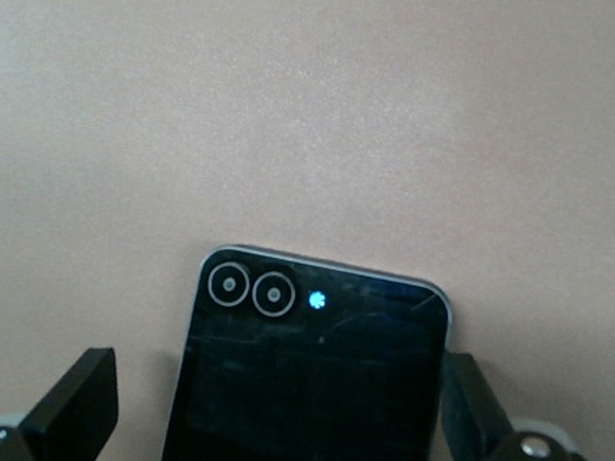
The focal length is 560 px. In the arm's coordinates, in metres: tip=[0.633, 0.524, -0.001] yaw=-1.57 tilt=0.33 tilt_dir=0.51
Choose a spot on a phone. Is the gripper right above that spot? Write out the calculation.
Phone: at (307, 395)
Going straight down, the gripper lands at: (285, 366)
Gap right in the image ~ 0.007 m
Gap up in the image ~ -0.008 m
Image right, in the arm's axes = (cos(yaw), sin(yaw)) = (cos(-1.57), sin(-1.57)) = (0.001, -1.000)
Image up, in the arm's axes = (-sin(yaw), cos(yaw)) = (1.000, 0.001)
Move = gap right * image right + gap up * image up = 0.007 * (0.001, -1.000) + (-0.008) * (1.000, 0.001) = (-0.008, -0.007) m
New position = tip + move = (0.633, 0.524) + (-0.008, -0.007) = (0.625, 0.517) m
Distance to move = sqrt((-0.008)**2 + (-0.007)**2) = 0.011 m
Lined up (within 0.02 m)? 0.011 < 0.02, so yes
